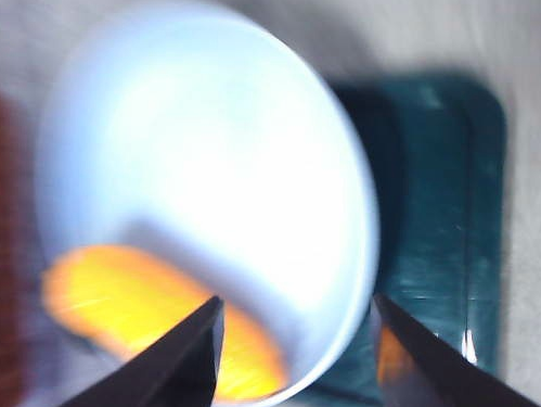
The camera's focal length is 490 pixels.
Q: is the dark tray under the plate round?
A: no, it has straight sides and rounded corners
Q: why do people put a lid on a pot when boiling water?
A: a lid traps the heat so the water boils faster.
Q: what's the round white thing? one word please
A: plate
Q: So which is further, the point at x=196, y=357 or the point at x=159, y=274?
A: the point at x=159, y=274
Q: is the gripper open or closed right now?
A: it's open
